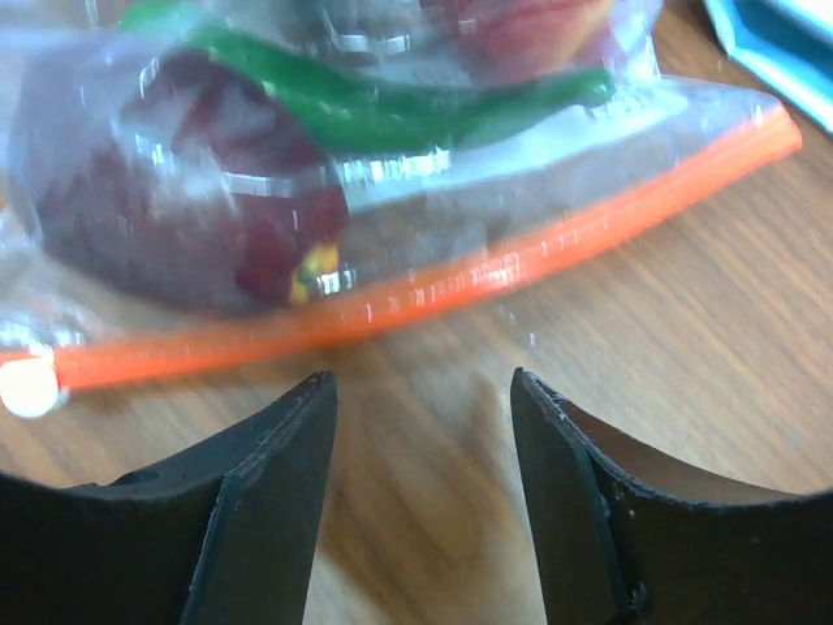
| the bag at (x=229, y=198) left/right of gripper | left |
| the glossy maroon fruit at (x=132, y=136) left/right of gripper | left |
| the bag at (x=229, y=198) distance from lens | 16 centimetres |
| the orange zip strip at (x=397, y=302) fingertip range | 3 centimetres |
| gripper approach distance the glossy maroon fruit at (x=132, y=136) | 7 centimetres |
